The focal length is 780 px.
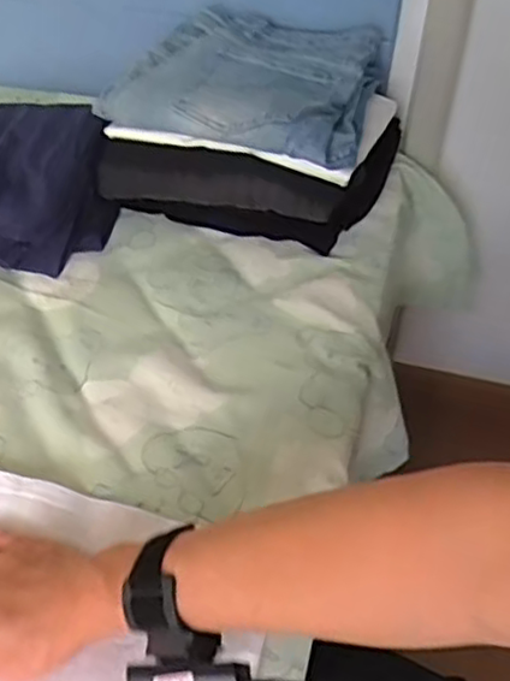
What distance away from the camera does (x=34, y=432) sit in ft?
2.184

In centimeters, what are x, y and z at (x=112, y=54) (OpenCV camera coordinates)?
(-23.9, -47.9, 126.7)

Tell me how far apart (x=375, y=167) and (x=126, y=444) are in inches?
18.85

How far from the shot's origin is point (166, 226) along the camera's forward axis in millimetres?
888

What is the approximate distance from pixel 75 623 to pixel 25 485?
0.163 meters

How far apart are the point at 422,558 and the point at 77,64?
1.157 m

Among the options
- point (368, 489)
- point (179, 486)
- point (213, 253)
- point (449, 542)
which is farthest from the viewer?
point (213, 253)

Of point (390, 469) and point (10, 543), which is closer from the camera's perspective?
point (10, 543)

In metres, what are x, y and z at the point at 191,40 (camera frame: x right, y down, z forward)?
(-0.076, -0.362, 0.914)

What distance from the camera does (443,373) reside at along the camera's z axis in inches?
57.92

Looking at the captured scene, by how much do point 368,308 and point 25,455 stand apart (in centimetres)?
37.2

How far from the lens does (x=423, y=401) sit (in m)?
1.396

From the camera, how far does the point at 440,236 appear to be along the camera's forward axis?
108.7 cm

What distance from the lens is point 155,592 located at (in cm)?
45.6

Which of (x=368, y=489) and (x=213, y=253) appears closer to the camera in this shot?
(x=368, y=489)

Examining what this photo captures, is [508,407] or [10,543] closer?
[10,543]

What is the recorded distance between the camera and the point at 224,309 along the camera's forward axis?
2.590ft

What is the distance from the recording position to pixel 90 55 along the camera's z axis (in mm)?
1279

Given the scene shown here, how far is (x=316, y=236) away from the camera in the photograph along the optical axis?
872 mm

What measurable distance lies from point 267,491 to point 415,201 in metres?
0.555

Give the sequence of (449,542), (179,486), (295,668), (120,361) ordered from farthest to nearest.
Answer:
(120,361) > (179,486) > (295,668) > (449,542)

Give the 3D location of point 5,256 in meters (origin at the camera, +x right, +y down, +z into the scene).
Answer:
(-0.262, -0.088, 0.800)

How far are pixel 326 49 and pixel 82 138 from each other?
12.07 inches
